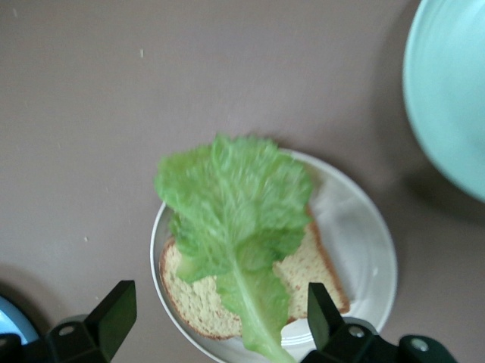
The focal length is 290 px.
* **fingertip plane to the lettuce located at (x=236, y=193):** 56 mm
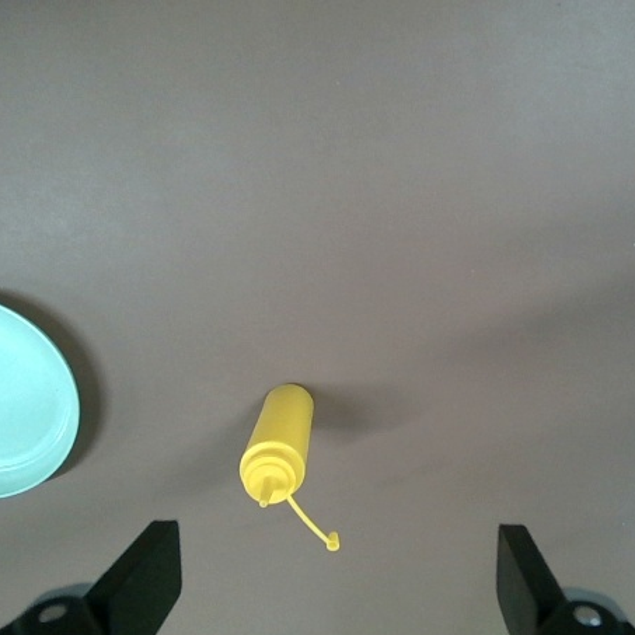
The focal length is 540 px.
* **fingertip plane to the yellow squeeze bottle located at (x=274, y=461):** 224 mm
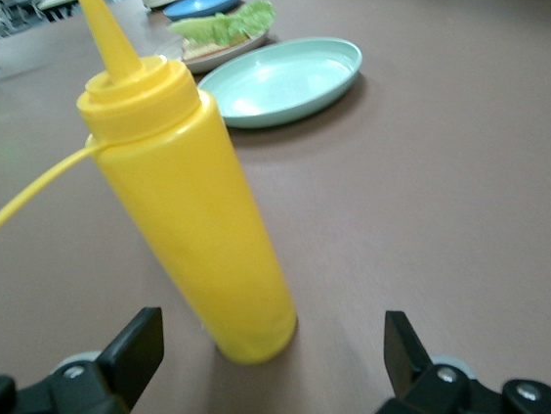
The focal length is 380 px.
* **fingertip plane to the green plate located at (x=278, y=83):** 312 mm
